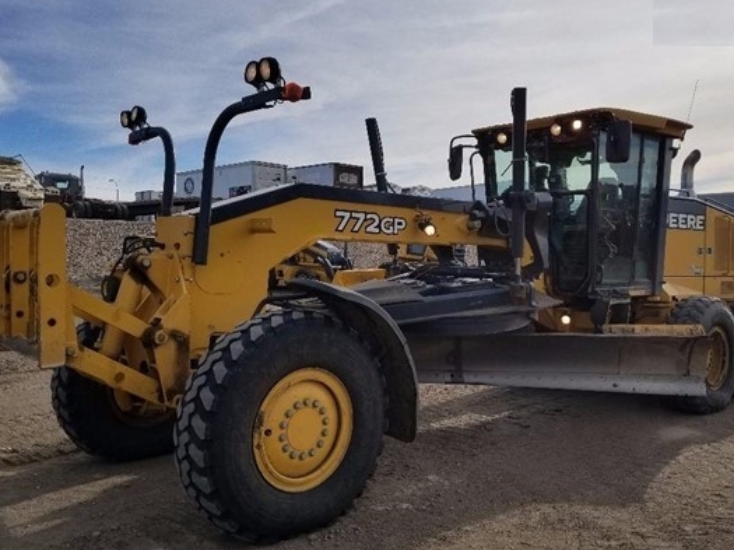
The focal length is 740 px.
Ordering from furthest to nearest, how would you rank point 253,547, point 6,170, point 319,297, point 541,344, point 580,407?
point 6,170
point 580,407
point 541,344
point 319,297
point 253,547

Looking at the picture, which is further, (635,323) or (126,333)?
(635,323)

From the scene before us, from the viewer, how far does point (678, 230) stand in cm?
736

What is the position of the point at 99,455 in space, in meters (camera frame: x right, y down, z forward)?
(-1.73, 1.17, 4.89)

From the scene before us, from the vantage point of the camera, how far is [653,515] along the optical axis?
4.07m

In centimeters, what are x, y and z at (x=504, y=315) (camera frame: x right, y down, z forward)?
(100, 30, 542)

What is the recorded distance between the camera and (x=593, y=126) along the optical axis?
6085mm

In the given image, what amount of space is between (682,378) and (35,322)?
15.9ft

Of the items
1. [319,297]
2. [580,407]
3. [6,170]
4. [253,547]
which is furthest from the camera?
[6,170]

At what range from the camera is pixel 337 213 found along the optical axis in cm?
465

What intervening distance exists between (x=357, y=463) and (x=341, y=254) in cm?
435

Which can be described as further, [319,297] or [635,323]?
[635,323]

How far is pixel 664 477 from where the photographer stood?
187 inches

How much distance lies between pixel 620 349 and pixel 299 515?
10.5ft

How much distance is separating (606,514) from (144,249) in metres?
3.02

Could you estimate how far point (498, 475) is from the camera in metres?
4.77

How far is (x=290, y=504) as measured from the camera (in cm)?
364

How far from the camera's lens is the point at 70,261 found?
16.4 metres

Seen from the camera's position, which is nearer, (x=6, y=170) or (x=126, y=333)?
(x=126, y=333)

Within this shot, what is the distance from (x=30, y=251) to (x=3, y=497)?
1.54m

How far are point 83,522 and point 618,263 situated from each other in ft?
15.5

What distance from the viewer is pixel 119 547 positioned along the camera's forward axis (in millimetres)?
3618

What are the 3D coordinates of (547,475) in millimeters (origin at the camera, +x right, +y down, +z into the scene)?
(1165, 1290, 4789)
